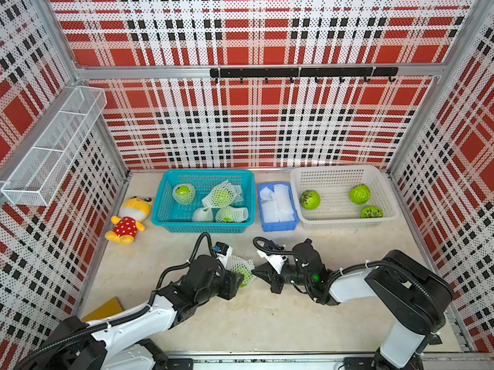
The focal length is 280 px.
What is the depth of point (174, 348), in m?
0.792
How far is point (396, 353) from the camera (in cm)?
61.0
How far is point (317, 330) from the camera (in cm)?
82.4
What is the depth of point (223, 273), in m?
0.773
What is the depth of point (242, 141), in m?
1.173
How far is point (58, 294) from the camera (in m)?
0.848
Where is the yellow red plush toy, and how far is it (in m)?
(136, 209), 1.014 m
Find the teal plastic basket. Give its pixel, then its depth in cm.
(207, 200), 100.0 cm
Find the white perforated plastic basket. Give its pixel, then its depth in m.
(342, 209), 1.098 m
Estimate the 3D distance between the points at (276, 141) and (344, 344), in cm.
77.3
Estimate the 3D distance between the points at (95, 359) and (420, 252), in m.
1.034
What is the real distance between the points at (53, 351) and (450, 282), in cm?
109.0
